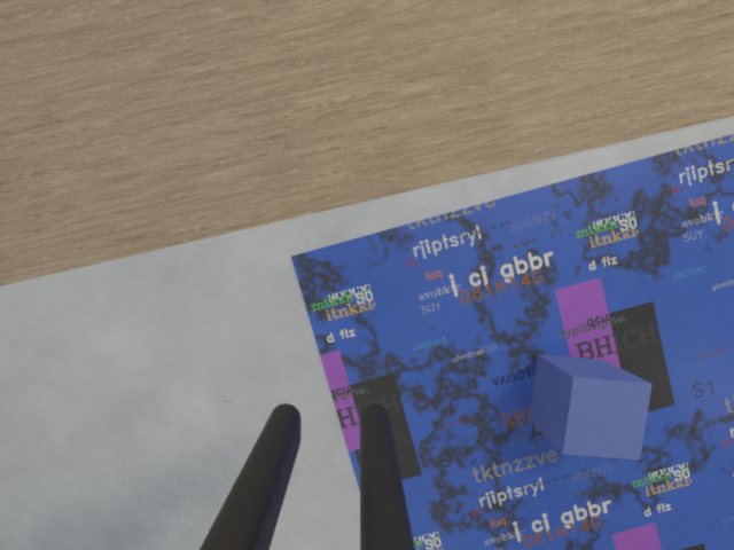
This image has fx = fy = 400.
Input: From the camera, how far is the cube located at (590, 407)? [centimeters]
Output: 24
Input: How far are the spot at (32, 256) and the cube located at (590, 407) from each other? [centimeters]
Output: 135
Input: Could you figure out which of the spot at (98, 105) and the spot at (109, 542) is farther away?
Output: spot at (98, 105)
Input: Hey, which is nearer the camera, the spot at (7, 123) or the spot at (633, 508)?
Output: spot at (633, 508)
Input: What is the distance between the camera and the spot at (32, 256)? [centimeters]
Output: 108
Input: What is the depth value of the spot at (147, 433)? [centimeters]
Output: 28
